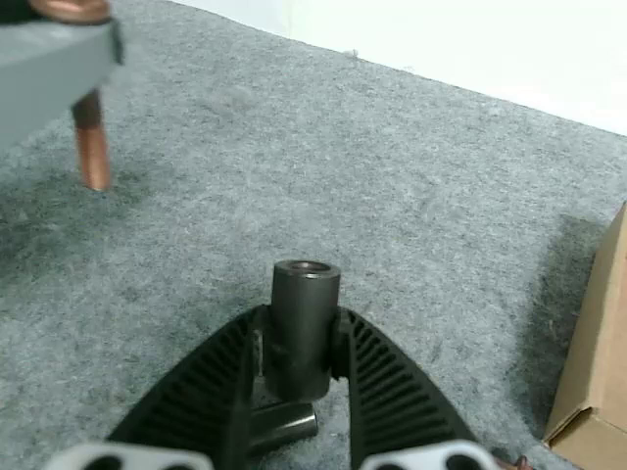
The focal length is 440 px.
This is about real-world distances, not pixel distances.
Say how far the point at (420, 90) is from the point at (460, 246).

8.0 inches.

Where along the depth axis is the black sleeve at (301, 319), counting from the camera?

4.8 inches.

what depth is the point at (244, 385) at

3.8 inches.

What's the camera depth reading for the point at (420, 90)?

16.4 inches.

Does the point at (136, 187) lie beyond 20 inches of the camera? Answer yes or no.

No.

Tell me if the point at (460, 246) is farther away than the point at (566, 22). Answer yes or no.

No.

